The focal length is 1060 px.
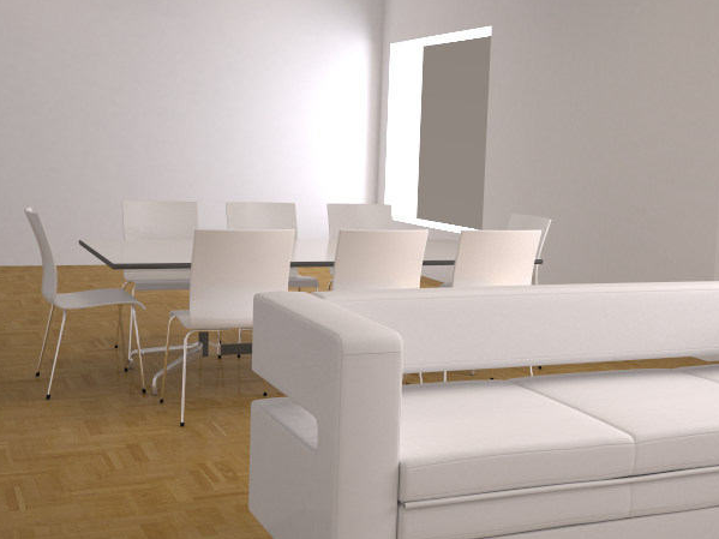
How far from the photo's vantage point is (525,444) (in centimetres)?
298

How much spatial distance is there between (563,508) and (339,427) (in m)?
0.75

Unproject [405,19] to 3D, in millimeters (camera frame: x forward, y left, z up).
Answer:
(11367, -491, 2674)

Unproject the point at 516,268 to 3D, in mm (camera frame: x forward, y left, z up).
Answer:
(5583, -831, 6)

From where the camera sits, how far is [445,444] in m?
2.95

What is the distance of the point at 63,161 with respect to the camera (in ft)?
35.6

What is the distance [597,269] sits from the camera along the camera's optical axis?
26.6 ft

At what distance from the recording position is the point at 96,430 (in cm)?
492

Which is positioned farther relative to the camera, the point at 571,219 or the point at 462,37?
the point at 462,37

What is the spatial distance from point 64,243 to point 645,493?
28.7 ft

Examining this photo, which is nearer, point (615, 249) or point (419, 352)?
point (419, 352)

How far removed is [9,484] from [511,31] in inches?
254

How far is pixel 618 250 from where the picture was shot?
25.7 feet

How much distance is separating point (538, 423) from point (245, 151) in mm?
8698

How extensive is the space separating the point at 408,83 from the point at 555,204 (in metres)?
3.74

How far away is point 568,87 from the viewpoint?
8.43 m

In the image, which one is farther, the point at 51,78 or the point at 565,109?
the point at 51,78

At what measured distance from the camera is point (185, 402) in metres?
5.47

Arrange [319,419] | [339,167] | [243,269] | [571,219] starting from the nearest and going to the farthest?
[319,419] < [243,269] < [571,219] < [339,167]

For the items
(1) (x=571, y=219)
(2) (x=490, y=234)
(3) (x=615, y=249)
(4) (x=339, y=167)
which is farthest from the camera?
(4) (x=339, y=167)

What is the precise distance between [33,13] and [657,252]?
6.60m

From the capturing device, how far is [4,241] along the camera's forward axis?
10.7 m

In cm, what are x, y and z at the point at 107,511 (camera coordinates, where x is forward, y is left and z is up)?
(386, 89, -86)
